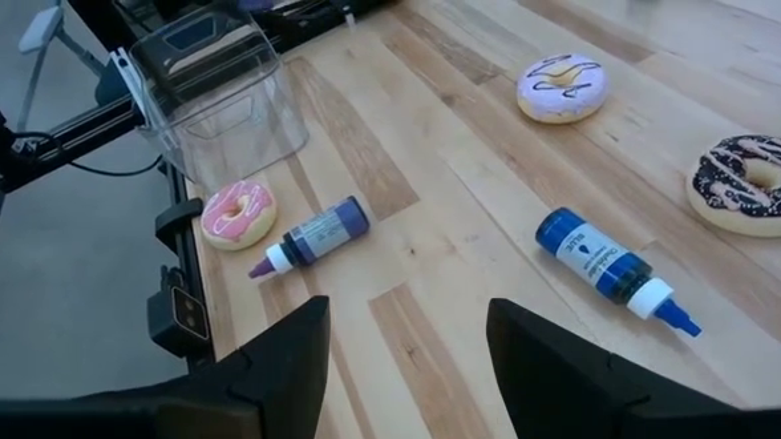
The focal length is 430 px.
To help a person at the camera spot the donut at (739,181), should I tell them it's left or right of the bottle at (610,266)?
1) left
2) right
2)

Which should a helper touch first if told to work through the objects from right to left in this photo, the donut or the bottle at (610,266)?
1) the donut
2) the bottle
1)

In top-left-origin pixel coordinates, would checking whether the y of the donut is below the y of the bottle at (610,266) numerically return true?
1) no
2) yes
2)

